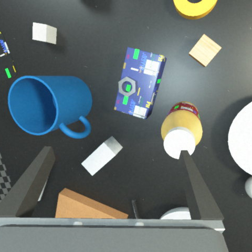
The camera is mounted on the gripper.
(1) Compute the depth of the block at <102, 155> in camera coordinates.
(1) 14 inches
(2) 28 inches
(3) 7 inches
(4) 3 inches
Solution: 1
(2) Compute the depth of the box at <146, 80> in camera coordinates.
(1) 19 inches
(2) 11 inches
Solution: 2
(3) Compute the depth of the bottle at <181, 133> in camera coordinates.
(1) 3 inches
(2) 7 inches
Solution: 2
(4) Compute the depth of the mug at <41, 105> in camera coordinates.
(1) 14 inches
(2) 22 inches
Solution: 1
